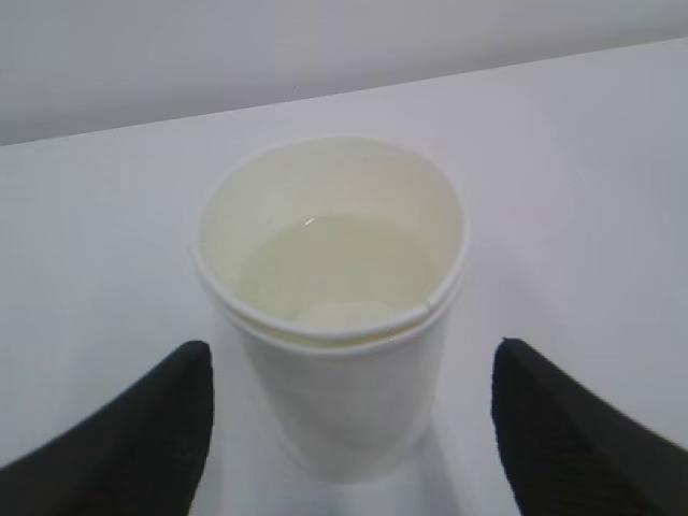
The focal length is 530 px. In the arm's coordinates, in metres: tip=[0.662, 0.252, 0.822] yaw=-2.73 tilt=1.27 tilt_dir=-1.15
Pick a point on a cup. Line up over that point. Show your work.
Cup: pixel (347, 389)
Spot straight below the gripper: (354, 379)
Gap right in the image ~ -0.001 m
Gap up in the image ~ 0.003 m
Image right, in the arm's axes = (cos(yaw), sin(yaw)) = (cos(-2.73), sin(-2.73)) = (-0.916, -0.400)
Image up, in the arm's axes = (-sin(yaw), cos(yaw)) = (0.400, -0.916)
Move = gap right * image right + gap up * image up = -0.001 * (-0.916, -0.400) + 0.003 * (0.400, -0.916) = (0.002, -0.002) m
Goal = tip + move = (0.662, 0.252) + (0.002, -0.002) = (0.664, 0.250) m
Length of the move = sqrt(0.002**2 + (-0.002)**2) = 0.003 m
Lined up before moving (within 0.02 m)? 0.003 < 0.02, so yes
